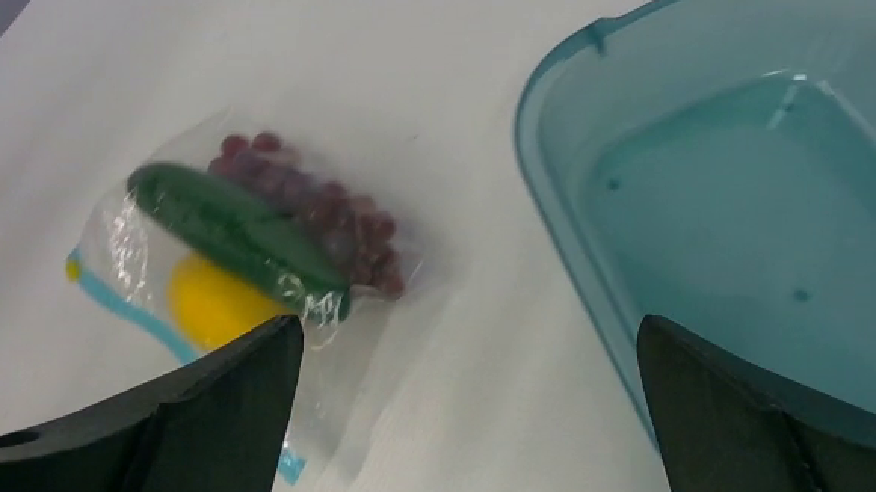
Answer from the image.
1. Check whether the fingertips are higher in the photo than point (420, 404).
yes
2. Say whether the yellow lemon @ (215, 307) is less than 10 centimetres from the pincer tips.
no
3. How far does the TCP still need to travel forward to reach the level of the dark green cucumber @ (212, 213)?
15.0 centimetres
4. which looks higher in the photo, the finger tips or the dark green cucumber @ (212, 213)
the dark green cucumber @ (212, 213)
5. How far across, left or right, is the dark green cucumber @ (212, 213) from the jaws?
14.5 centimetres left
